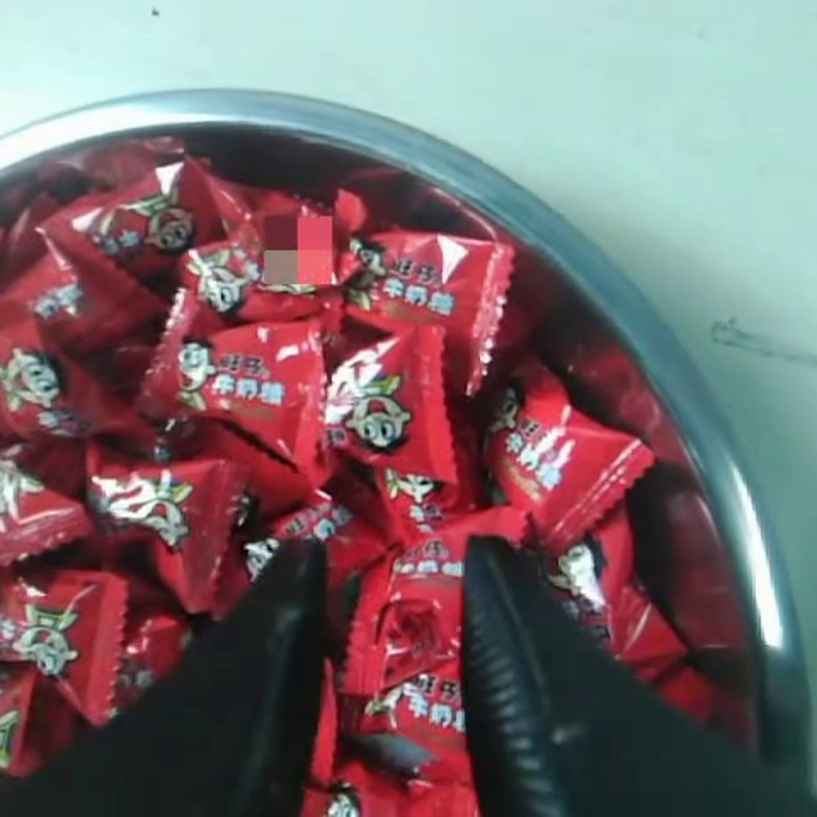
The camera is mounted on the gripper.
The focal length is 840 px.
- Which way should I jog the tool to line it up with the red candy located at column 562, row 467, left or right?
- My answer: right.
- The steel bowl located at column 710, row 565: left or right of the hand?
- I'd say right.
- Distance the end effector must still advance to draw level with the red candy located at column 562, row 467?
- About 1.8 in along the axis.
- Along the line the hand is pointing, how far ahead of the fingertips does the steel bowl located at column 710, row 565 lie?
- Still 1.0 in.
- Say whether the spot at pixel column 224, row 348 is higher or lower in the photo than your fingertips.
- In the photo, the spot at pixel column 224, row 348 appears higher than the fingertips.
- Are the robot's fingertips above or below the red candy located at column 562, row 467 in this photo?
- In the photo, the robot's fingertips are below the red candy located at column 562, row 467.
